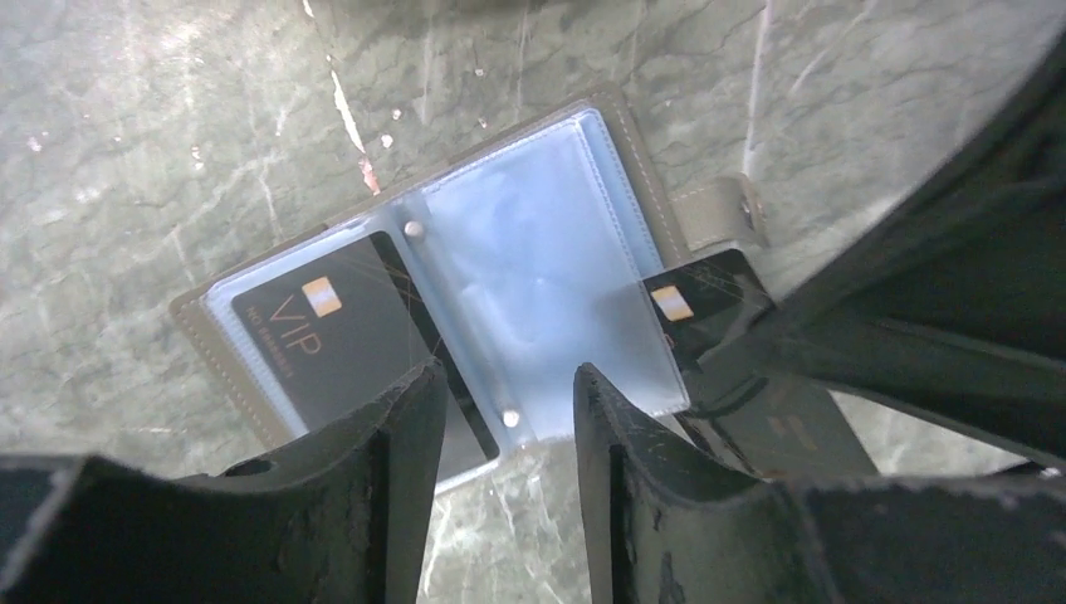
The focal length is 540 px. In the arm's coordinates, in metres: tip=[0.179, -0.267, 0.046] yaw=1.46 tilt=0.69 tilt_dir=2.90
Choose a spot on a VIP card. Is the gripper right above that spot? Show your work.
VIP card: pixel (333, 332)
Where the gripper would land: (502, 338)
Gap right in the image ≈ -0.054 m
Gap up in the image ≈ 0.003 m
Image right, in the arm's axes = (cos(yaw), sin(yaw)) = (cos(1.46), sin(1.46)) = (0.111, 0.994)
Image up, in the arm's axes = (-sin(yaw), cos(yaw)) = (-0.994, 0.111)
Move = gap right · image right + gap up · image up = -0.054 · (0.111, 0.994) + 0.003 · (-0.994, 0.111) = (-0.009, -0.053) m
Goal = tip + move = (0.179, -0.267) + (-0.009, -0.053) = (0.170, -0.320) m
Length of the move = √((-0.009)² + (-0.053)²) = 0.054 m
Lined up (within 0.02 m)? 0.054 ≥ 0.02, so no
